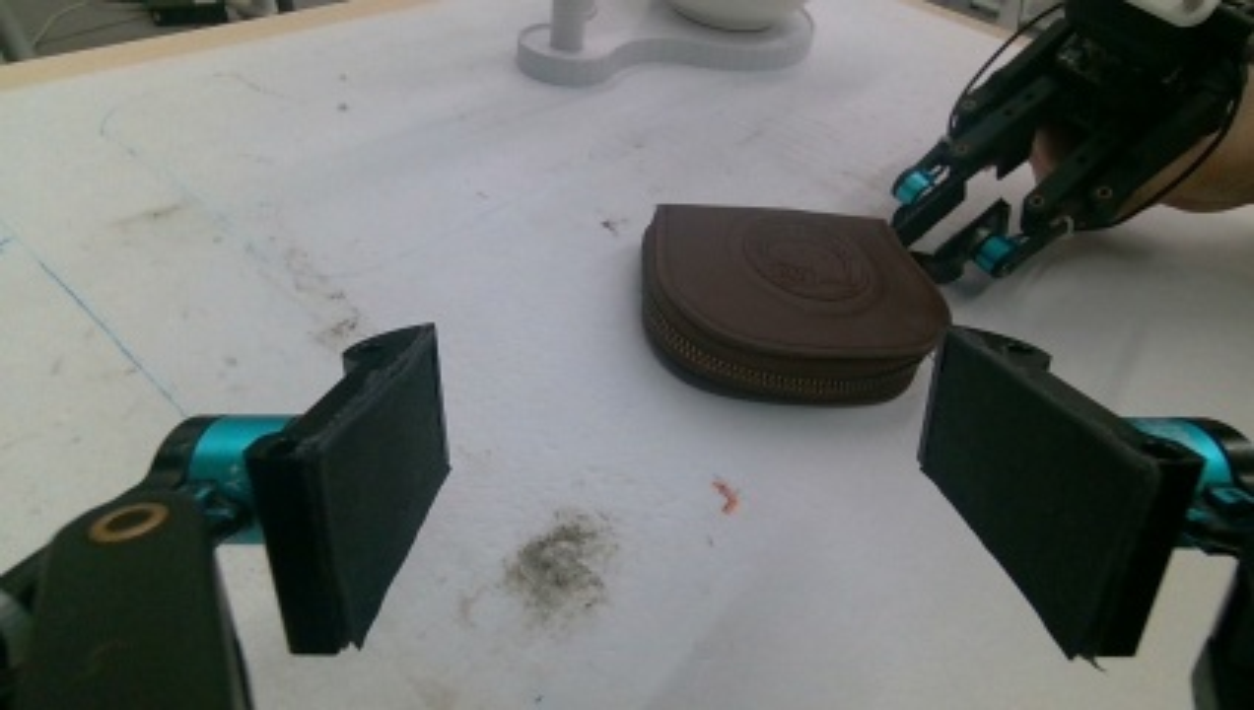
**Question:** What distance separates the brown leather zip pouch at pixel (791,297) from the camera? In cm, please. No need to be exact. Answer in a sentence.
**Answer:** The brown leather zip pouch at pixel (791,297) appears at a camera distance of 22 centimeters.

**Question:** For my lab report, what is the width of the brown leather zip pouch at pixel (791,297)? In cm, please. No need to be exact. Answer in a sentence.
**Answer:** To grasp the brown leather zip pouch at pixel (791,297), the gripper must open about 11 centimeters.

